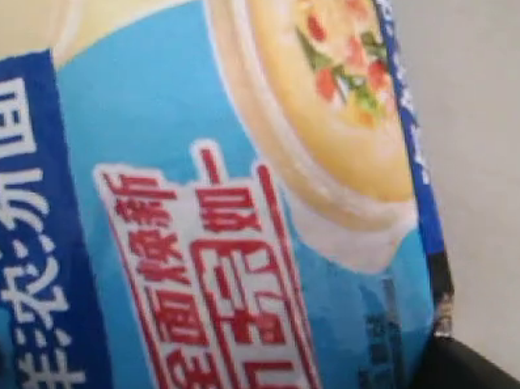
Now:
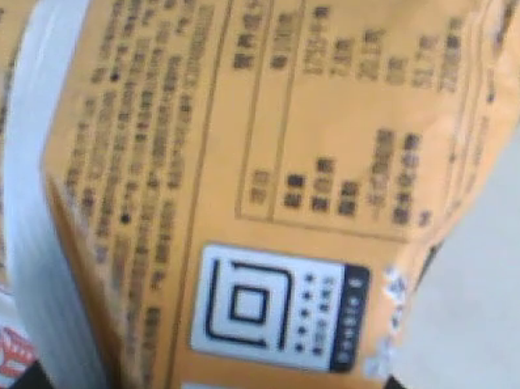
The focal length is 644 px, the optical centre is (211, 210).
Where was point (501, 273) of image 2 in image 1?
out of view
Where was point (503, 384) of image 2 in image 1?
out of view
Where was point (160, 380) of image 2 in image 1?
moved
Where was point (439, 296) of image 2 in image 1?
out of view
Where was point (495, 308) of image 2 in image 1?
out of view
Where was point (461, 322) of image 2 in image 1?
out of view
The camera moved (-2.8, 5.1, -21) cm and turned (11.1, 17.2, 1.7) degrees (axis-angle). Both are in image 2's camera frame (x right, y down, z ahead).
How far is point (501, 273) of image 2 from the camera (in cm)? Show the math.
Match in image 1: out of view, so can't triangulate
Depth: about 31.6 cm
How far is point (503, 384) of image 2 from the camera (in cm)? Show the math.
Match in image 1: out of view, so can't triangulate
Depth: about 31.0 cm
